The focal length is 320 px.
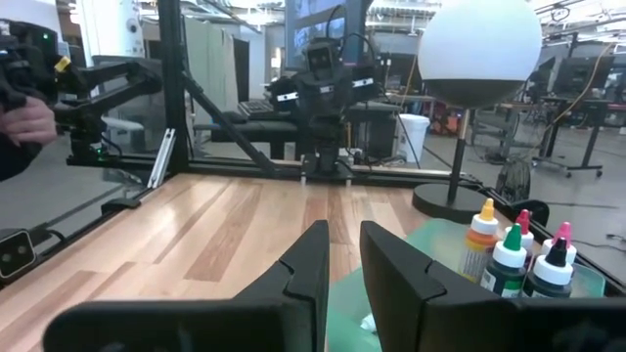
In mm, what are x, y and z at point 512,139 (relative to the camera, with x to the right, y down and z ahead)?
(2969, -580, 4706)

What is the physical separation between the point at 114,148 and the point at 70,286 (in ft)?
1.94

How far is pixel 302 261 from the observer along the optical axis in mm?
75

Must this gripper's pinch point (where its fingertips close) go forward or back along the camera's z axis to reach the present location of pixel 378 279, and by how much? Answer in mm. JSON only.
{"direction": "back", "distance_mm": 25}

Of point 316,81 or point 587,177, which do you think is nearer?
point 316,81

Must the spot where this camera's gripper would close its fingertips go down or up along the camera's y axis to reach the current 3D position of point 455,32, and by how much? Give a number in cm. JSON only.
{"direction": "up", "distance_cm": 26.2}

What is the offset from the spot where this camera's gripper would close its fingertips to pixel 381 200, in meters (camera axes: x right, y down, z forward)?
(0.136, 0.030, 0.570)

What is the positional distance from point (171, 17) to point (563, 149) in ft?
18.11

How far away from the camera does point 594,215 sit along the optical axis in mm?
2863

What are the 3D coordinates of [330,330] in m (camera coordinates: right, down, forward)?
(0.015, 0.134, 0.278)

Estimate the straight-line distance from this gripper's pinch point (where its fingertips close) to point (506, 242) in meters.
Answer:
0.28

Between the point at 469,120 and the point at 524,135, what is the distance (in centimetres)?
502.7

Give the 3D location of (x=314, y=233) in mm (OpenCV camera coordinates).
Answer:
(0, 16, 94)

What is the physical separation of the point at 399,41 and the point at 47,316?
473.1 cm

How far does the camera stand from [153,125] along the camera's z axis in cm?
206.9

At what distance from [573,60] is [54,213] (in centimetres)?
587.8

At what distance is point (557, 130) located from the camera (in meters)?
4.38

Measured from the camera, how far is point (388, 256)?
3.04 inches

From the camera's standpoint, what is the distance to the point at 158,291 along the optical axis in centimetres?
36.6

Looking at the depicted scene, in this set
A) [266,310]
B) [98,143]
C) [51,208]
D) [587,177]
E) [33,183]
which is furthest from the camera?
[587,177]

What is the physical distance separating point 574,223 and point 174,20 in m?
3.31

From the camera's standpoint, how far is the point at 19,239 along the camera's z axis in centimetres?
37.0

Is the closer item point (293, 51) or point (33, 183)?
point (293, 51)

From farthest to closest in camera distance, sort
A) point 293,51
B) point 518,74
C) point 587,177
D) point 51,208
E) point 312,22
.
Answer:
1. point 587,177
2. point 51,208
3. point 293,51
4. point 312,22
5. point 518,74

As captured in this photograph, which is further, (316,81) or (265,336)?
(316,81)

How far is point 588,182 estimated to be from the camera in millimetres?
3830

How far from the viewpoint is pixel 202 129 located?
1041mm
